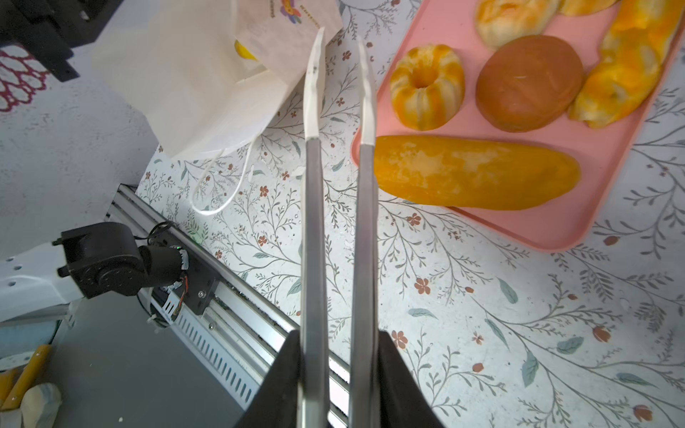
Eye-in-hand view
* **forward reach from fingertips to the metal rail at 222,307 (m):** 0.218
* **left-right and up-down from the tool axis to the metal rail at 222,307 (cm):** left: 18.8; down: 22.1
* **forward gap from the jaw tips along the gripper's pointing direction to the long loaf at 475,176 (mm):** 157
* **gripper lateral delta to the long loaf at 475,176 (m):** right: 0.133
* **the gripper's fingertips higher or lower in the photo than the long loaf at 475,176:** lower
